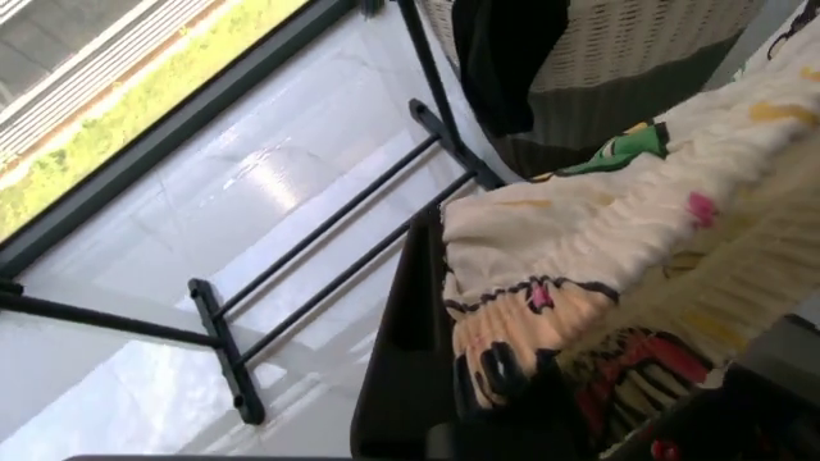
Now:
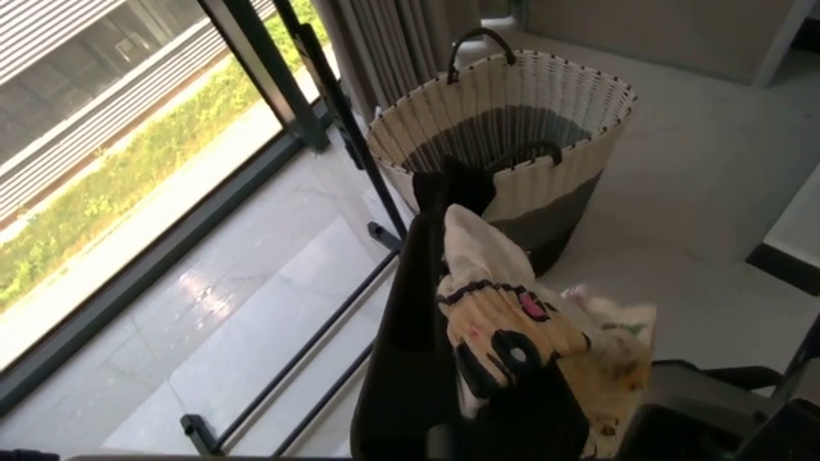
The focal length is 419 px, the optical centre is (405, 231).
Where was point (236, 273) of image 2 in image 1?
[263, 142]
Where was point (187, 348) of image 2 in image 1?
[207, 214]
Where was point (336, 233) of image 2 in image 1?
[376, 109]
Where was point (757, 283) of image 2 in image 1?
out of view
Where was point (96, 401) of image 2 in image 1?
[123, 251]
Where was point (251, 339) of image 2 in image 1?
[269, 214]
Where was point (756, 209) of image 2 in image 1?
out of view
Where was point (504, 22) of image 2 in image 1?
out of view
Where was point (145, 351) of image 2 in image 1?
[169, 210]
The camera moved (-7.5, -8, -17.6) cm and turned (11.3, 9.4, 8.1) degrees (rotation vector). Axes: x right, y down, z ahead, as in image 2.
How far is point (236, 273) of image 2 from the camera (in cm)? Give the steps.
Match in image 1: (263, 142)
Lens distortion: small
With the camera's turn undone = (263, 142) rotated by (-11.3, -9.4, -8.1) degrees = (178, 249)
Shift in x = 178 - 236 = -58 px
Pixels from centre = 178 - 405 = -227 px
Depth = (focal length * move right - pixels from centre * move ahead) / shift = (419 * (-7.5) - (-227) * (-17.6)) / (-58) = (-3142.5 - 3995.2) / (-58) = -7137.7 / (-58) = 123.1 cm
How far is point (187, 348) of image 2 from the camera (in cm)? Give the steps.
Match in image 1: (207, 214)
Lens distortion: small
With the camera's turn undone = (207, 214) rotated by (-11.3, -9.4, -8.1) degrees = (116, 337)
Shift in x = 116 - 187 = -71 px
Pixels from centre = 116 - 405 = -289 px
Depth = (focal length * move right - pixels from centre * move ahead) / shift = (419 * (-7.5) - (-289) * (-17.6)) / (-71) = (-3142.5 - 5086.4) / (-71) = -8228.9 / (-71) = 115.9 cm
